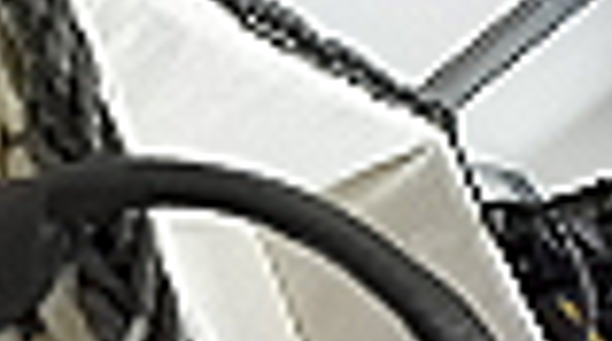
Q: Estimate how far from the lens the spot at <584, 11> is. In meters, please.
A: 2.154m
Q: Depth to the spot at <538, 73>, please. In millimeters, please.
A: 2505mm
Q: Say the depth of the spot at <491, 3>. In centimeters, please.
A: 165.3cm
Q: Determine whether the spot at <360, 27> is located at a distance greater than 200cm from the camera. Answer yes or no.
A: no
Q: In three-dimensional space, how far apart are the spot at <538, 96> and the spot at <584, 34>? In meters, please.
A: 0.484m
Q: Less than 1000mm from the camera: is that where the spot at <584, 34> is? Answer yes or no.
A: no
